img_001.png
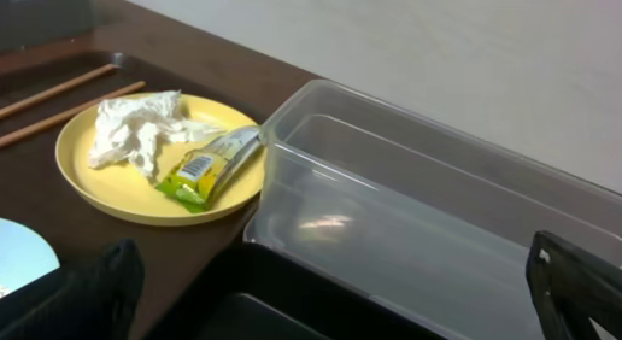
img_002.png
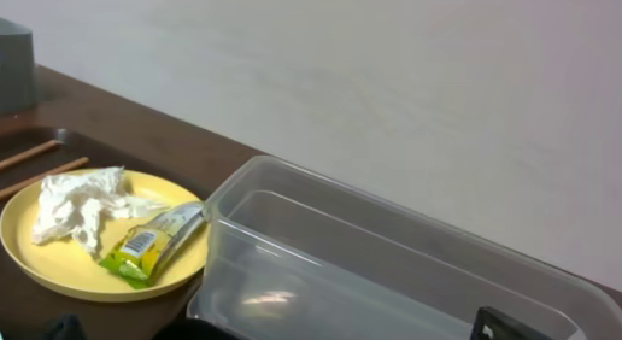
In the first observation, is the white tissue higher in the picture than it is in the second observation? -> yes
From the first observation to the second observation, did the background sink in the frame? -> yes
